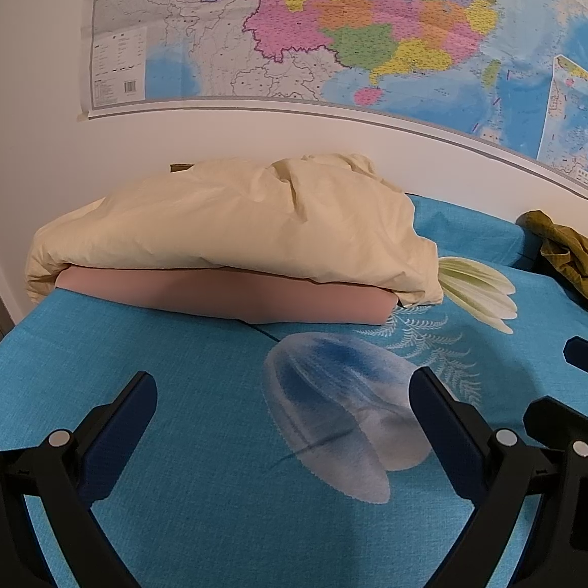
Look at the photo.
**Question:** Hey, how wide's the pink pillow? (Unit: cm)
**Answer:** 3.9 cm

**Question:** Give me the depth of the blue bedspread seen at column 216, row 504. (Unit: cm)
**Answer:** 13.9 cm

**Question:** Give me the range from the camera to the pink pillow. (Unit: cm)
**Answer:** 24.2 cm

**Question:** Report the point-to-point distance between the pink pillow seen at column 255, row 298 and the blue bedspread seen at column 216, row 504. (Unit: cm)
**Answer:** 15.2 cm

